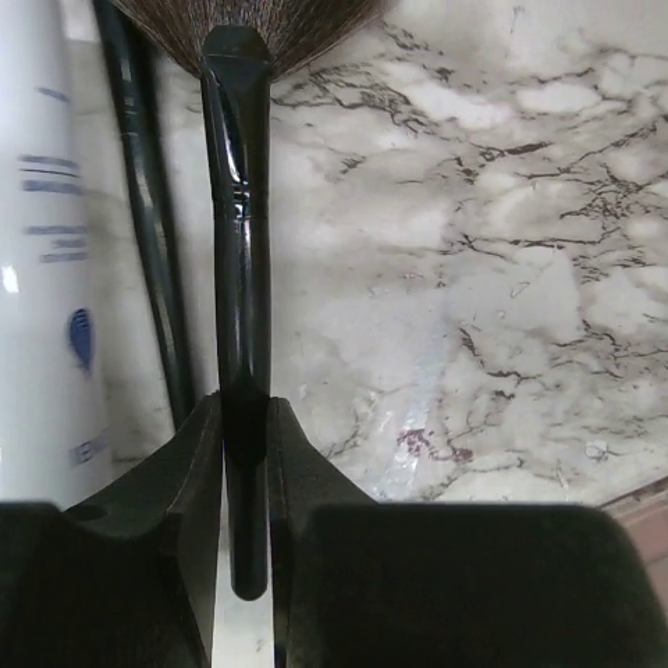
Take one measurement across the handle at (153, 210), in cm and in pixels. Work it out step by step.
Physical size ~ 1.0 cm
Edge pixels: (133, 214), (171, 207)
Size in pixels = sqrt((171 - 133)**2 + (214 - 207)**2) = 39 px
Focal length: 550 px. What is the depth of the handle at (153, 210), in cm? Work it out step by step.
Depth = focal length * physical size / size in pixels = 550 * 1.0 / 39 = 14.1 cm
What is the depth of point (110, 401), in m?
0.160
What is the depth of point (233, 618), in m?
0.177
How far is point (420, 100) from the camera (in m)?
0.154
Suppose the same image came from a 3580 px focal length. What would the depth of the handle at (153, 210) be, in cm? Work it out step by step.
Depth = focal length * physical size / size in pixels = 3580 * 1.0 / 39 = 91.8 cm
